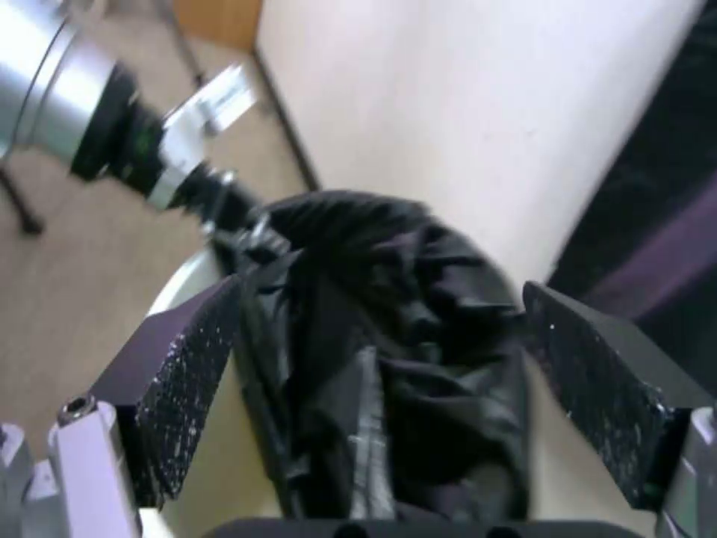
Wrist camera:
Question: Does the spot at (102, 340) appear deeper in the image than the spot at (329, 86)?
(a) No
(b) Yes
Answer: (a)

Question: quick q: the spot at (152, 33) farther from cam than the spot at (604, 275)?
(a) No
(b) Yes
Answer: (b)

Question: Tell me by how much the spot at (563, 100) is farther from the camera than the spot at (656, 170).
(a) 145mm
(b) 68mm
Answer: (a)

Question: How far off is the spot at (329, 86) from the spot at (604, 275)?
(a) 1576mm
(b) 848mm
Answer: (b)

